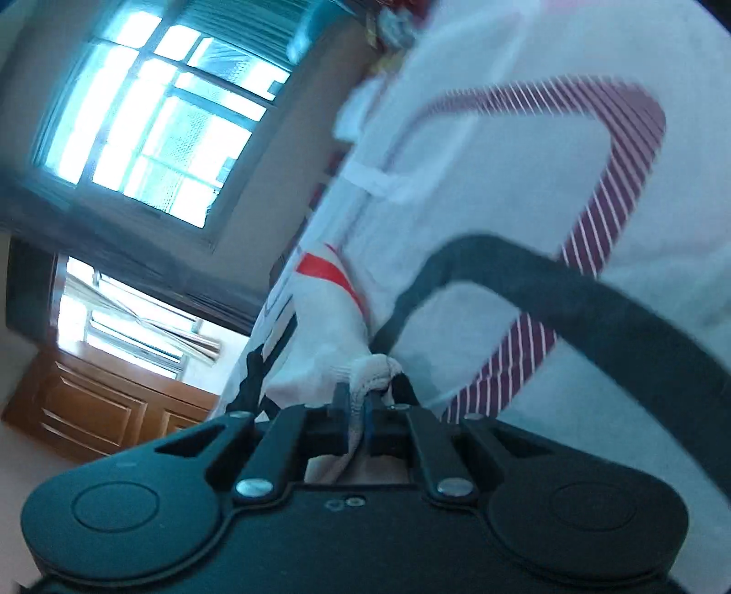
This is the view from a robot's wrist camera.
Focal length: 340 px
nearest pick (the surface at (156,230), the surface at (570,283)): surface at (570,283)
viewer distance to the surface at (544,252) (cm): 12.5
the surface at (621,187) depth from viewpoint (cm): 9.7
the surface at (506,418) depth estimate (cm): 11.5
